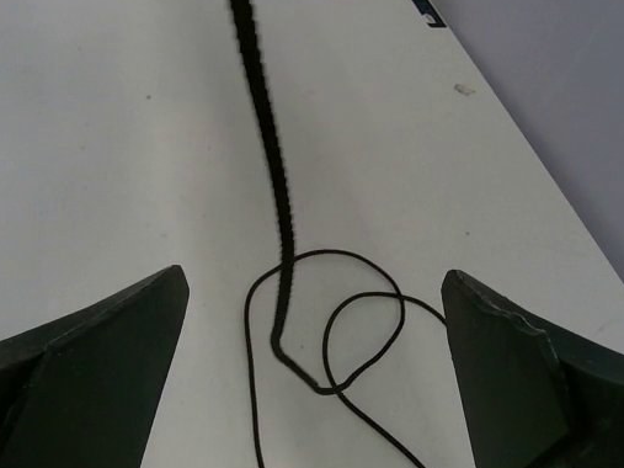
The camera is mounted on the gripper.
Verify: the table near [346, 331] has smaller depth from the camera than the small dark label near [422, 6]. yep
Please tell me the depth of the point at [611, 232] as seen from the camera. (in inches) About 22.0 in from the camera.
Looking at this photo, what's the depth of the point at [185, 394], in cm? 40.1 cm.
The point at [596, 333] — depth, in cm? Roughly 50.1 cm from the viewpoint.
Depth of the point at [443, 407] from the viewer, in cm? The point at [443, 407] sits about 42.9 cm away.
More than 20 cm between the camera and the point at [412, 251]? yep
